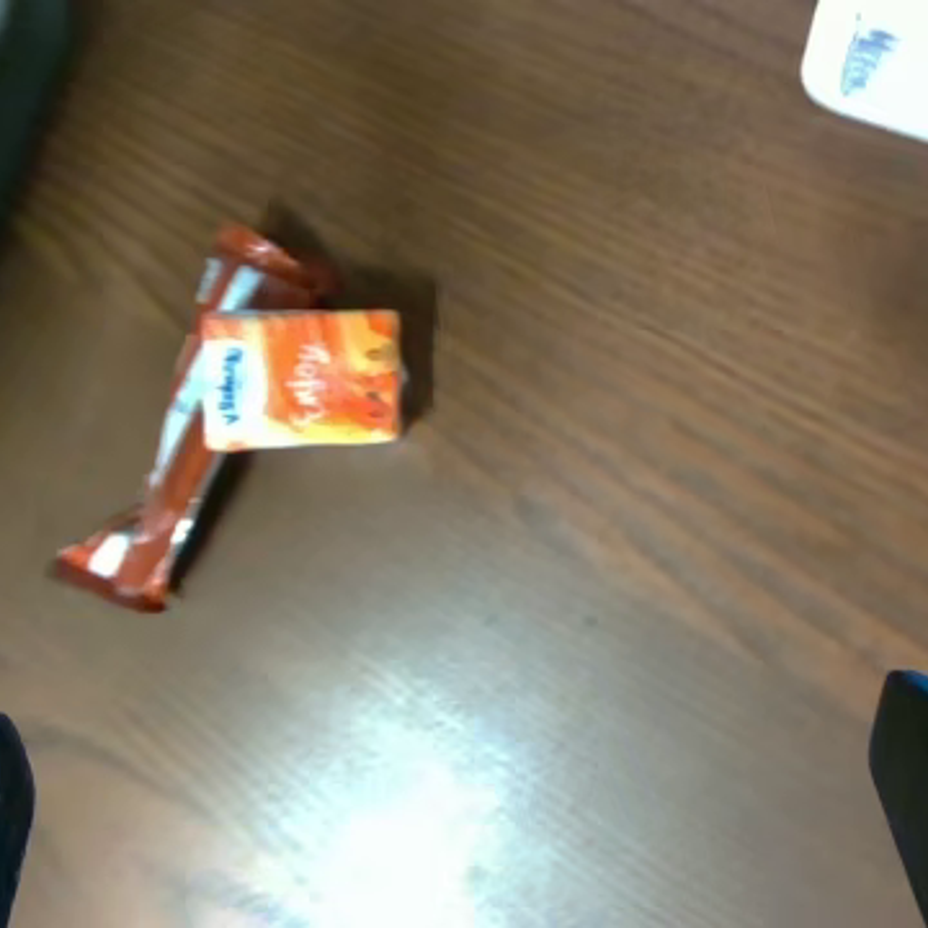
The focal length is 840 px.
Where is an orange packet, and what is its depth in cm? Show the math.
Position in the image: (305, 369)
Edge pixels: (210, 383), (403, 375)
Size in the image = √((403 - 210)² + (383 - 375)²) = 193 px
Real size ≈ 7.3 cm
Depth = focal length · real size / size in the image = 840 · 7.3 / 193 = 31.8 cm
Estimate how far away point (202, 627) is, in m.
0.37
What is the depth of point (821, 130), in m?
0.30
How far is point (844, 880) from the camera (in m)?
0.28
